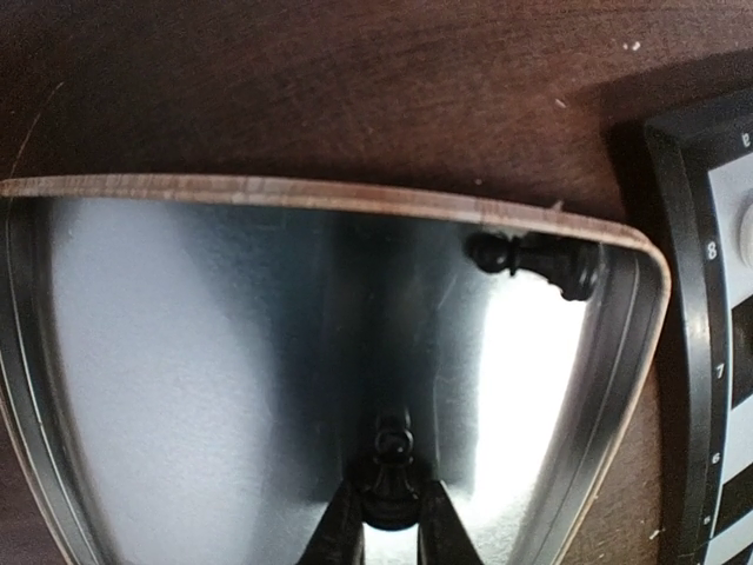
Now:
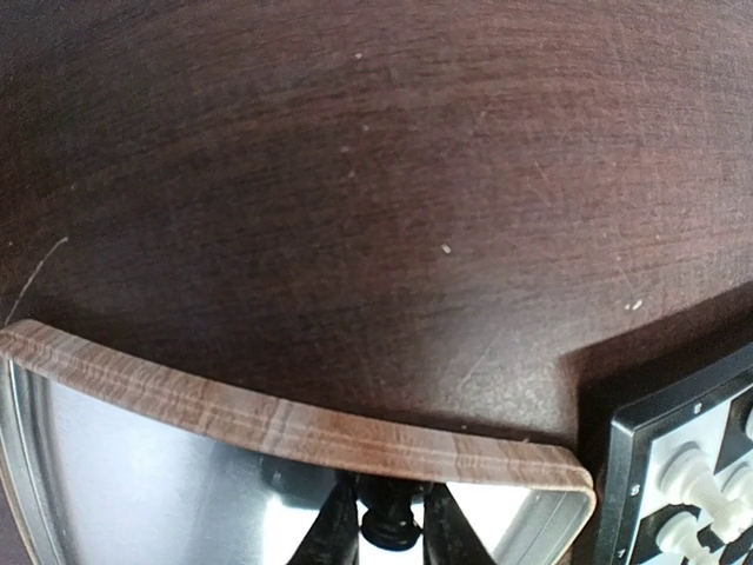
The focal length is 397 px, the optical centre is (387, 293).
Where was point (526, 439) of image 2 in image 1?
[560, 203]
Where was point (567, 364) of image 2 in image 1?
[579, 103]
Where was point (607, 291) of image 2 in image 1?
[596, 28]
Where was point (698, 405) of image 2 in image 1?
[745, 135]
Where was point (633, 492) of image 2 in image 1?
[710, 254]
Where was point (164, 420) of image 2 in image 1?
[131, 192]
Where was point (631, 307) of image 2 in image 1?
[630, 47]
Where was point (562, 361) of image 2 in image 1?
[573, 100]
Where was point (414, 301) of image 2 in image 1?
[388, 41]
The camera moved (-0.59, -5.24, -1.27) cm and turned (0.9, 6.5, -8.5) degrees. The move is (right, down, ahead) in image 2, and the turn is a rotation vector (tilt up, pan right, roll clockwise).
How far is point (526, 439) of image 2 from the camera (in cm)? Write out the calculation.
Same point in image 1: (560, 203)
Lens distortion: too large to triangulate
Depth by eye ≈ 9.6 cm
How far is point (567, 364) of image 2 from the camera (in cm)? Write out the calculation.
Same point in image 1: (579, 103)
Lens distortion: too large to triangulate
Depth by eye ≈ 9.2 cm
